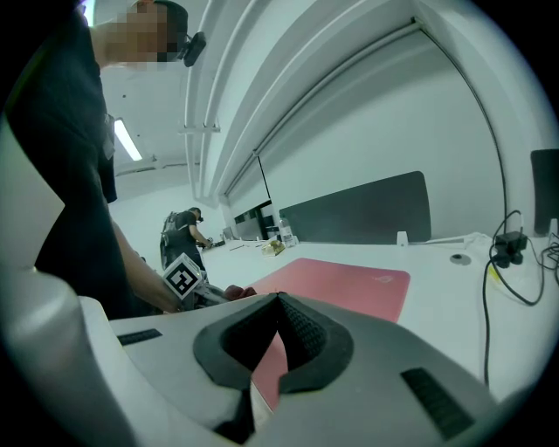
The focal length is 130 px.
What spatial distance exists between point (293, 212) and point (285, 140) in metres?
0.72

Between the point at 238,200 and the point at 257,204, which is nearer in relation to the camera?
the point at 257,204

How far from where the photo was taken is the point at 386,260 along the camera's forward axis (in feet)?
1.14

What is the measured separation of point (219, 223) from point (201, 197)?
35.23 inches

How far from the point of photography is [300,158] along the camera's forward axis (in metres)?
0.99

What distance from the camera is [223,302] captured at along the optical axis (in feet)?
0.88

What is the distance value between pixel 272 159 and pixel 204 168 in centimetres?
133.8

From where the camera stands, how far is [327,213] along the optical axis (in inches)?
24.52

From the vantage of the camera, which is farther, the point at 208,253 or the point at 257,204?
the point at 257,204

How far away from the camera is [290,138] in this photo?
3.296 feet

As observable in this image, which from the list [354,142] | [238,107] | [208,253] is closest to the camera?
[354,142]

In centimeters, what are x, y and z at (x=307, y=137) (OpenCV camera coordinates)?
(20.7, -66.4, 87.7)

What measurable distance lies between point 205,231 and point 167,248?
2.35 meters

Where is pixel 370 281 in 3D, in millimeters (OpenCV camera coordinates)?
(238, 146, 290)

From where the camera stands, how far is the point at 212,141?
1519 millimetres

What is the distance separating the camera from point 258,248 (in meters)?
1.06

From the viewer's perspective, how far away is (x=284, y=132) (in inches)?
40.61

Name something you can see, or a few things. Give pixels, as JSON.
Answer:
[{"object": "ceiling strip light", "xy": [127, 140]}]
